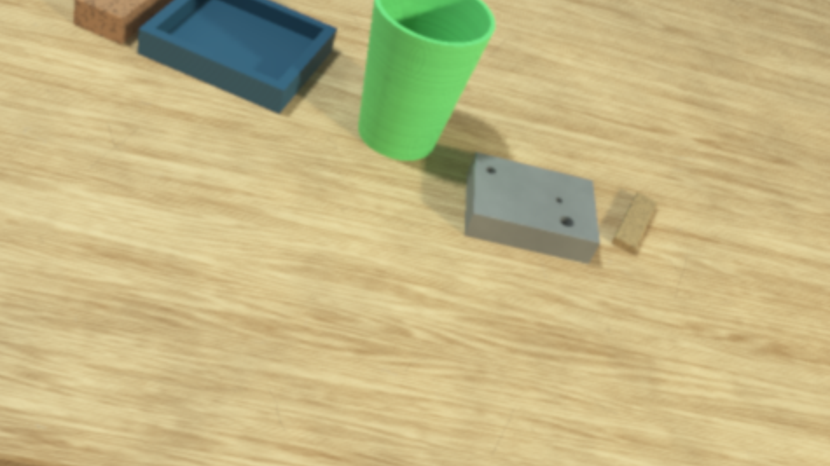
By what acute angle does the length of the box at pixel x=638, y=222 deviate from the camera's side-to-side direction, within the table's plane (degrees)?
around 63°

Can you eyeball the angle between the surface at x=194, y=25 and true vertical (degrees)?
around 89°

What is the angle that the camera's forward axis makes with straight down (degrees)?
around 47°

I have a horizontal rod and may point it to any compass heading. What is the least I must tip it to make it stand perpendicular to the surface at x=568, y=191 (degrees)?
around 89°

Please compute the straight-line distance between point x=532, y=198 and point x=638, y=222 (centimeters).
around 8.2 centimeters

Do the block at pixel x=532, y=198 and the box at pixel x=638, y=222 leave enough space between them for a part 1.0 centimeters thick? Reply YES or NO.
YES

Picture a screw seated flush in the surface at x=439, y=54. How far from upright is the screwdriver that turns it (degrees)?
around 84°

